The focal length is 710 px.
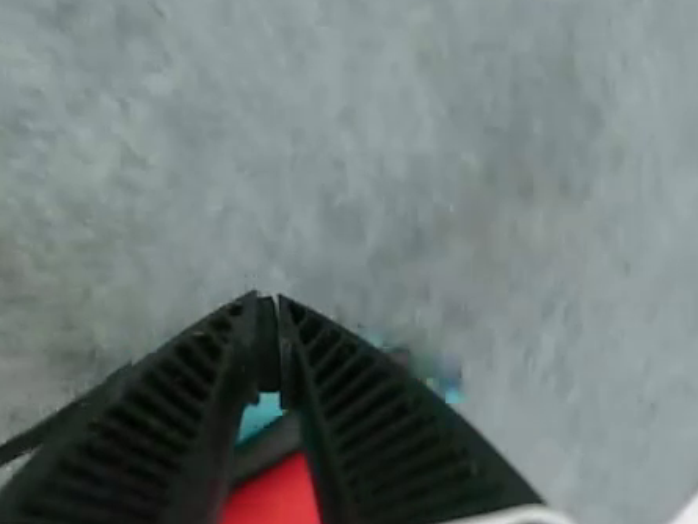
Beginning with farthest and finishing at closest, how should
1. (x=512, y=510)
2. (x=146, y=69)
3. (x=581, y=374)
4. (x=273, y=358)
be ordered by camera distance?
(x=581, y=374)
(x=146, y=69)
(x=273, y=358)
(x=512, y=510)

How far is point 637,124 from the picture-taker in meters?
0.298

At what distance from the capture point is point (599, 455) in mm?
368

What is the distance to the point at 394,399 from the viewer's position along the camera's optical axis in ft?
0.346

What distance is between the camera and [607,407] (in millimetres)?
357

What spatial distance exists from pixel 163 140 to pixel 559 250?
0.568 ft

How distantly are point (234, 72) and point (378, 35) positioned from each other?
0.052 metres

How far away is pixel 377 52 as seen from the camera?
0.805ft

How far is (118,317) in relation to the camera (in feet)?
0.812

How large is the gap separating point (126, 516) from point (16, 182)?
165 mm

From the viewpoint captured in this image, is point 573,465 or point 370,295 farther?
point 573,465

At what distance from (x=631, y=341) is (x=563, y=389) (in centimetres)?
4.0

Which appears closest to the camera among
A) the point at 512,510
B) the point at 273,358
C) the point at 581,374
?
the point at 512,510

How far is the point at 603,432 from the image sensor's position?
1.191 ft

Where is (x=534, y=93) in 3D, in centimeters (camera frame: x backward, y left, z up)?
(-27.5, -7.1, 6.5)

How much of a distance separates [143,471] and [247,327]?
3.8 centimetres

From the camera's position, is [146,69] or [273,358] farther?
[146,69]

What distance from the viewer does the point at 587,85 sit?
282 millimetres

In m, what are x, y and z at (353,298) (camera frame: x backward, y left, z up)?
(-0.280, -0.002, -0.014)

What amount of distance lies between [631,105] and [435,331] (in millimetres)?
122

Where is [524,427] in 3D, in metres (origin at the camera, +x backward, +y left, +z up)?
(-0.342, -0.082, -0.077)

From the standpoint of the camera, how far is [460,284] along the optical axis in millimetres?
297

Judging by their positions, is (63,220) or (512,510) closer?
(512,510)
